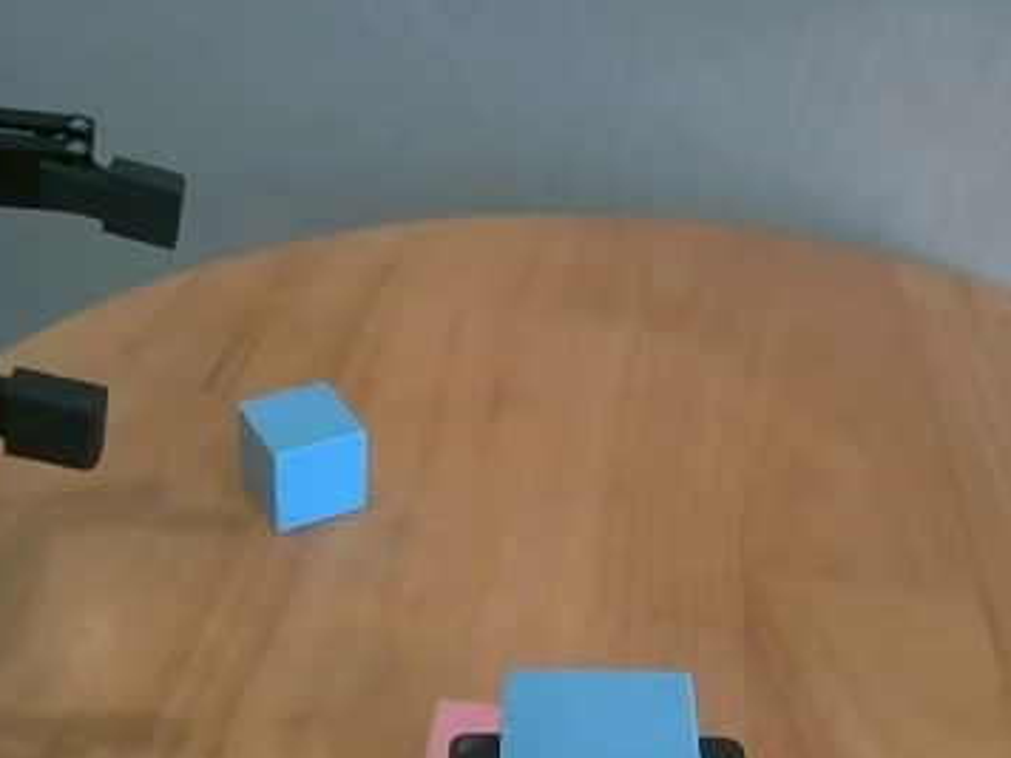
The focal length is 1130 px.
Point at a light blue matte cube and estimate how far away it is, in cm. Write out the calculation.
Location: (299, 432)
Edge pixels: (288, 389), (320, 519)
Apparent size = sqrt((320 - 288)**2 + (519 - 389)**2) = 134 px
True size ~ 4.1 cm
Distance from the camera = focal length * true size / apparent size = 1130 * 4.1 / 134 = 34.6 cm
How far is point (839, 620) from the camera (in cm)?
33.8
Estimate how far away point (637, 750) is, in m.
0.154
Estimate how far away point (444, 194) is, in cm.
71.0
